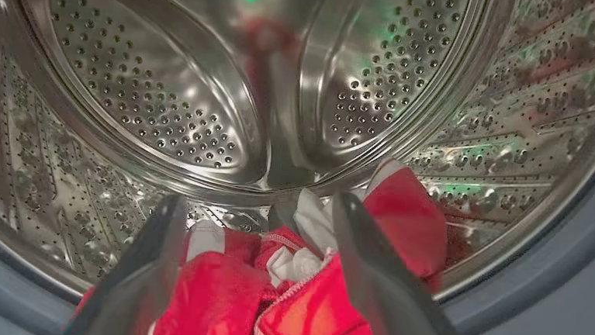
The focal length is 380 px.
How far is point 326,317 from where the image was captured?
209 mm

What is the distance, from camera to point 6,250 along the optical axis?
0.629 ft

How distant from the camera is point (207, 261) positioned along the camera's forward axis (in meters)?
0.251

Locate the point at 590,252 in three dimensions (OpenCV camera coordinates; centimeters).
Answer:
(11.9, 3.4, 16.4)

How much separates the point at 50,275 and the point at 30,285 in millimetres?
12

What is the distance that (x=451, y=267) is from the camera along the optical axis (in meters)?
0.235

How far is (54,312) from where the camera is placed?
0.199 metres

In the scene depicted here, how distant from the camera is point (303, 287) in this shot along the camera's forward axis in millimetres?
212

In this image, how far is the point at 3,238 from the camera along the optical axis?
193 mm

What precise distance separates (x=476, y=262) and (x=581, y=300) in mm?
59

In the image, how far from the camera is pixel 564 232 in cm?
17.7

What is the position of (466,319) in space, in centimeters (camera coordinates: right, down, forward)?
(8.8, 7.9, 21.1)

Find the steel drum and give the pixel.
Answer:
(149, 82)
